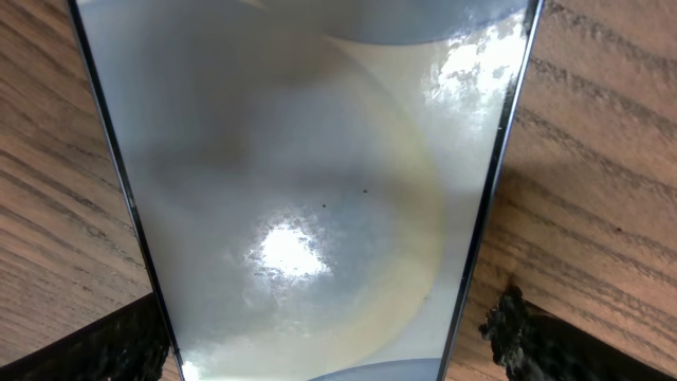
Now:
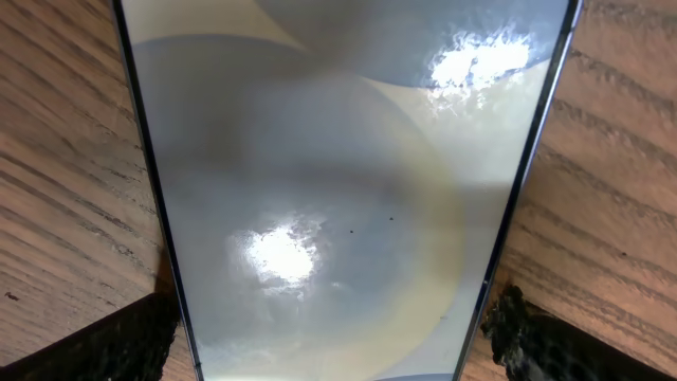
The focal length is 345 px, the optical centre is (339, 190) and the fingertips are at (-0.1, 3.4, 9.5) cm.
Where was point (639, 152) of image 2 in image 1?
[631, 117]
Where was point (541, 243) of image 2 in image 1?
[529, 219]
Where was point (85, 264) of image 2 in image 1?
[57, 247]
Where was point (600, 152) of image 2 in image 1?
[589, 118]
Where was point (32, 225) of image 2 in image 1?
[1, 209]
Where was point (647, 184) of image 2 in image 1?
[642, 152]
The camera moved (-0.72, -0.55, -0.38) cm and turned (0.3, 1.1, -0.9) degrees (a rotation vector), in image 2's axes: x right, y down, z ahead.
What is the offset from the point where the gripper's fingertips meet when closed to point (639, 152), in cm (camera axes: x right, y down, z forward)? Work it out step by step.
In image 1: (631, 117)
Lens distortion: small
With the camera's turn undone = (631, 117) rotated by (-0.3, -1.1, 0.9) degrees = (621, 124)
Disparity in y = 124 - 152 = -28 px
Pixels from centre = 124 - 190 = -66 px
Depth = (focal length * move down - pixels from centre * move ahead) / disparity = (345 * (-0.55) - (-66) * (-0.38)) / (-28) = (-189.75 - 25.08) / (-28) = -214.83 / (-28) = 7.7 cm
Right of the camera = (x - centre x) * depth / focal length = (639 - 339) * 7.7 / 345 = 6.7 cm
Down from the camera = (y - centre y) * depth / focal length = (152 - 190) * 7.7 / 345 = -0.8 cm
Offset = (right, down, depth) - fingertips = (6.7, -0.8, 7.7) - (-0.1, 3.4, 9.5) = (6.8, -4.2, -1.8) cm
Would the fingertips close on that exact spot? no
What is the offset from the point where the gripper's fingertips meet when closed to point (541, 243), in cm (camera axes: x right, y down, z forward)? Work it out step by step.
In image 1: (529, 219)
Lens distortion: small
With the camera's turn undone = (529, 219) rotated by (-0.3, -1.1, 0.9) degrees = (520, 223)
Disparity in x = 520 - 541 = -21 px
Pixels from centre = 520 - 339 = 181 px
Depth = (focal length * move right - pixels from centre * move ahead) / disparity = (345 * (-0.72) - 181 * (-0.38)) / (-21) = (-248.4 - (-68.78)) / (-21) = -179.62 / (-21) = 8.6 cm
Right of the camera = (x - centre x) * depth / focal length = (541 - 339) * 8.6 / 345 = 5.0 cm
Down from the camera = (y - centre y) * depth / focal length = (243 - 190) * 8.6 / 345 = 1.3 cm
Offset = (right, down, depth) - fingertips = (5.0, 1.3, 8.6) - (-0.1, 3.4, 9.5) = (5.1, -2.1, -0.9) cm
Would the fingertips close on that exact spot? no
